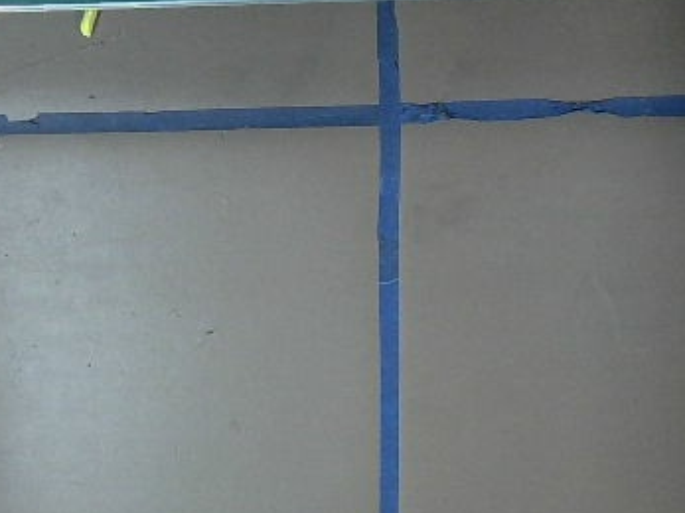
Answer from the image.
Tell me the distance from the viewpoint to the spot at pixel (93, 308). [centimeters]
47.5 centimeters
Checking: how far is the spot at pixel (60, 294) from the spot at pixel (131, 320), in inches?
1.6 inches
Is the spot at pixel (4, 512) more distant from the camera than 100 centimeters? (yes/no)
no
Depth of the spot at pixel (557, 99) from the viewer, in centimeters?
45.5 centimeters
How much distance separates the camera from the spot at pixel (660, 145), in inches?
18.1 inches
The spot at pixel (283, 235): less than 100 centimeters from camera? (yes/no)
yes
